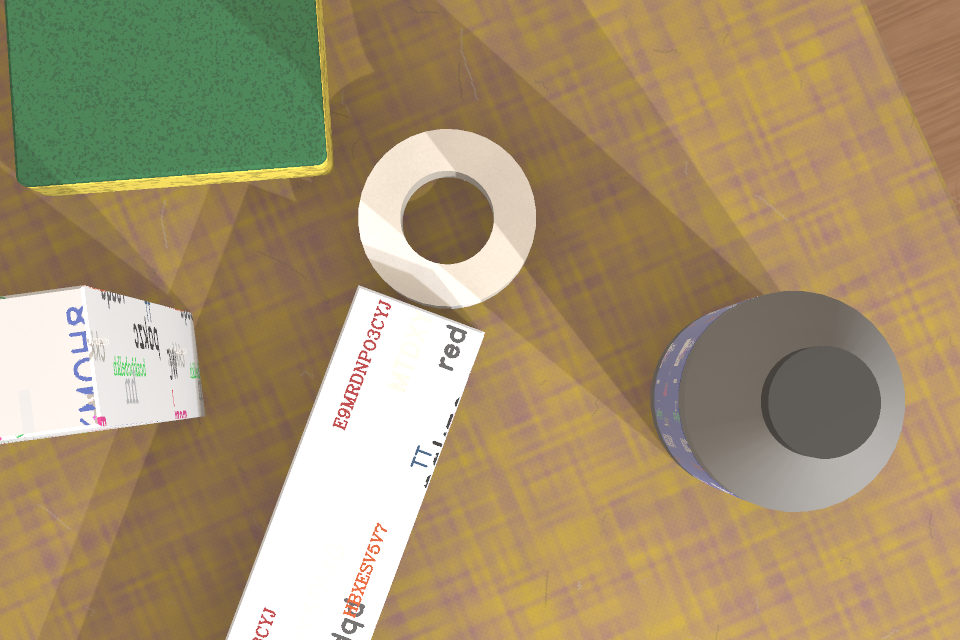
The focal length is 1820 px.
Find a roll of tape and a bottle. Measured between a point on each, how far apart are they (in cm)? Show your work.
Roll of tape: pixel (423, 168), depth ≈ 62.0 cm
Bottle: pixel (780, 400), depth ≈ 48.3 cm
Difference across the image ≈ 12.3 cm
Depth difference = 62.0 - 48.3 = 13.7 cm
Straight-line distance = sqrt(difference across the image^2 + depth difference^2) = sqrt(12.3^2 + 13.7^2) = 18.4 cm
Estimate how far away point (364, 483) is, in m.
0.597
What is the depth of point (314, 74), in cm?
60.5
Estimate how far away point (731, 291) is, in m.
0.637
